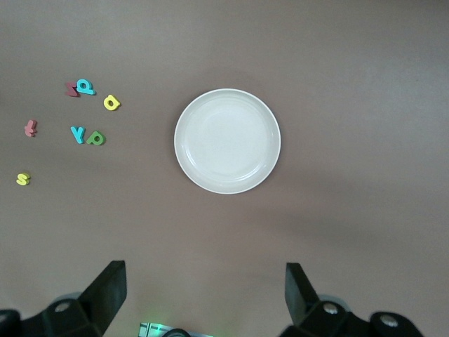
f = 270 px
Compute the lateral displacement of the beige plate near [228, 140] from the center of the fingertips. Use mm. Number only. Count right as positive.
18

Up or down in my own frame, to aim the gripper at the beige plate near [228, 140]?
up

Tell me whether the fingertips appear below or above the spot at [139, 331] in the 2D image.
above

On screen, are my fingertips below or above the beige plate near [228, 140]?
below

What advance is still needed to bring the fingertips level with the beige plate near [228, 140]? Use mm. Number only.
372

